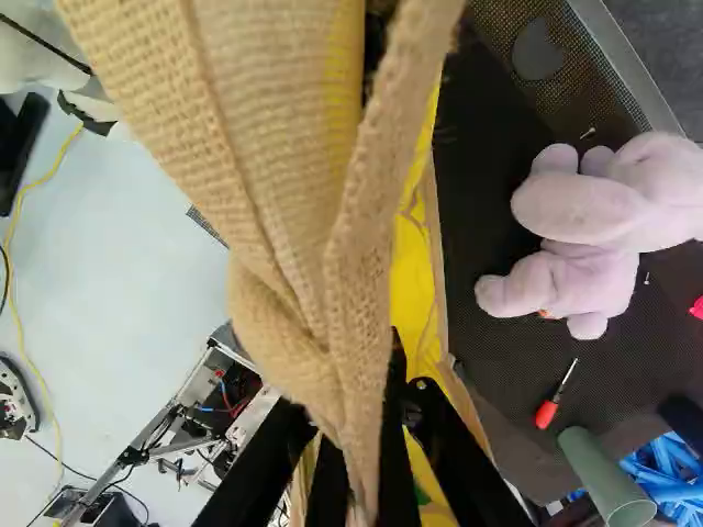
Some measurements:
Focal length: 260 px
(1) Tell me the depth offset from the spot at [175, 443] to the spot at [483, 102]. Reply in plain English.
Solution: Something like -14.1 in.
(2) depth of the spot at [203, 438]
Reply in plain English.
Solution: Its depth is about 28.8 in.
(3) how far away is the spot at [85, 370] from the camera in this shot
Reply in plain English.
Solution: Roughly 54.3 in from the viewpoint.
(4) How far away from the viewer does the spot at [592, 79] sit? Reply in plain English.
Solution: Approximately 14.5 in.
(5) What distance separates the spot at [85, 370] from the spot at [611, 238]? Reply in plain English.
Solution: My estimate is 84.3 in.
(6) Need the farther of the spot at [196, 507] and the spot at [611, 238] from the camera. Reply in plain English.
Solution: The spot at [196, 507].
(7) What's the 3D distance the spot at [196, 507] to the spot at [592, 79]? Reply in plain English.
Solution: Around 106.5 in, point to point.
